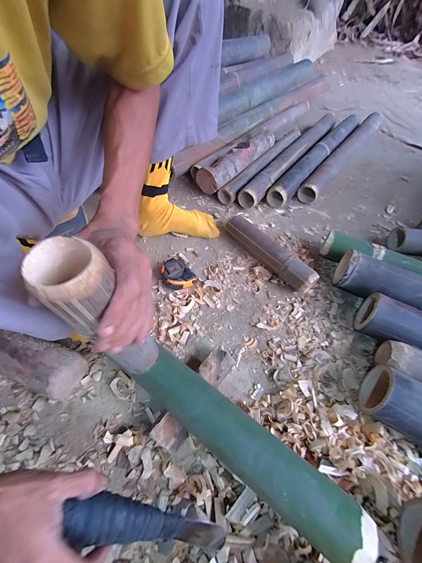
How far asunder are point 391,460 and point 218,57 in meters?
0.692

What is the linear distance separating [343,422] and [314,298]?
0.237m

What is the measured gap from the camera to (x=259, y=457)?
0.280m

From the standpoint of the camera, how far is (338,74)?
1520 millimetres

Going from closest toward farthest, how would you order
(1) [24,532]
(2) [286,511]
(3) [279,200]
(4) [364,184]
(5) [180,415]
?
(1) [24,532], (2) [286,511], (5) [180,415], (3) [279,200], (4) [364,184]

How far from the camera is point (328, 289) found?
0.531 meters

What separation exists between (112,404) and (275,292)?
37.8 cm

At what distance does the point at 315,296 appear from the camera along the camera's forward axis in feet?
1.716

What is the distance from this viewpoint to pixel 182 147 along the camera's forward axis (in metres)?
0.494

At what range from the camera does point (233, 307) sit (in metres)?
0.502

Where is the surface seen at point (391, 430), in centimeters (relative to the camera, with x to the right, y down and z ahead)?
(27.9, 23.0, 36.7)

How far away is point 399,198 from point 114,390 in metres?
0.918

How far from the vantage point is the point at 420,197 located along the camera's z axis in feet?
2.429

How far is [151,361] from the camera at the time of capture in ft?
1.094

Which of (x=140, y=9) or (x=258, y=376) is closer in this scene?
(x=140, y=9)

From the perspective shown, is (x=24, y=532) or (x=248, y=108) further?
(x=248, y=108)

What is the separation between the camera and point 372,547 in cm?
23.3

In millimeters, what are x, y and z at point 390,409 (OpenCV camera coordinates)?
(251, 179, 332)

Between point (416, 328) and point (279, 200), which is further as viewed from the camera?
point (279, 200)

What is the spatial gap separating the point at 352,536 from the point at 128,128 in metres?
0.503

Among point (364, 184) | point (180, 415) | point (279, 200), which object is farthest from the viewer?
point (364, 184)

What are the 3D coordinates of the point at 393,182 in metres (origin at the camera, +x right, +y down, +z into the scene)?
(0.607, -0.329, 0.791)

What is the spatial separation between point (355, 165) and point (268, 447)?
2.971 ft
